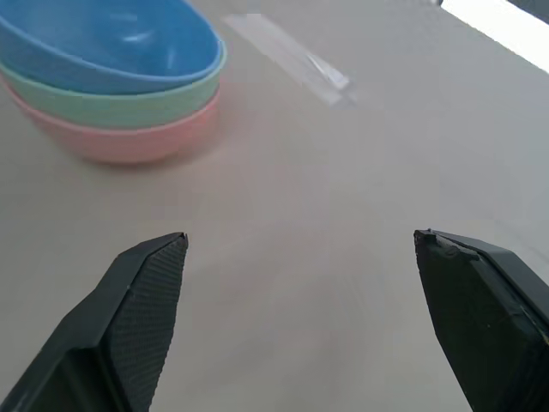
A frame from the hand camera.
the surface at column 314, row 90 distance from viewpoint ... 36 cm
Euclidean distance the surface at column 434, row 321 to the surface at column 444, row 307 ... 1 cm
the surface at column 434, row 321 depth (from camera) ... 9 cm
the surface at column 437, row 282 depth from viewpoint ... 9 cm
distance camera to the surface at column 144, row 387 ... 7 cm
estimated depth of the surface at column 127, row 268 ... 7 cm
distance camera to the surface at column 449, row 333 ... 8 cm
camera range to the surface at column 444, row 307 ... 8 cm
